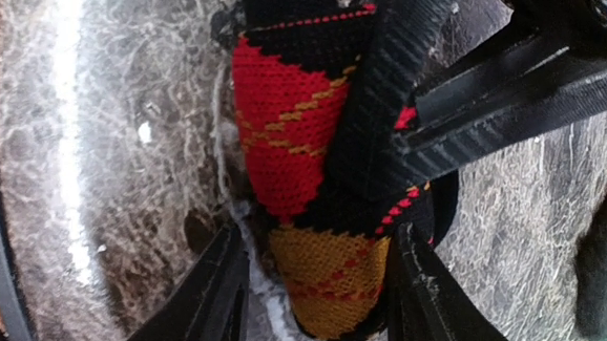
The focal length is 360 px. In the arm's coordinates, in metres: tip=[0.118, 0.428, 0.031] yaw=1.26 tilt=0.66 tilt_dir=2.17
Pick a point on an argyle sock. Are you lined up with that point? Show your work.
Argyle sock: pixel (301, 48)
Where the gripper would land if it went straight down: (318, 246)
Offset right in the image ≈ -0.007 m
Offset up in the image ≈ 0.044 m
Image right, in the arm's axes = (cos(yaw), sin(yaw)) = (cos(1.26), sin(1.26)) = (0.306, 0.952)
Image up, in the arm's axes = (-sin(yaw), cos(yaw)) = (-0.952, 0.306)
Move = offset right × image right + offset up × image up = -0.007 × (0.306, 0.952) + 0.044 × (-0.952, 0.306) = (-0.044, 0.007) m
Goal = tip + move = (0.118, 0.428) + (-0.044, 0.007) = (0.074, 0.435) m
Distance to move = √((-0.044)² + 0.007²) = 0.045 m
Lined up (within 0.02 m)? 0.045 ≥ 0.02, so no
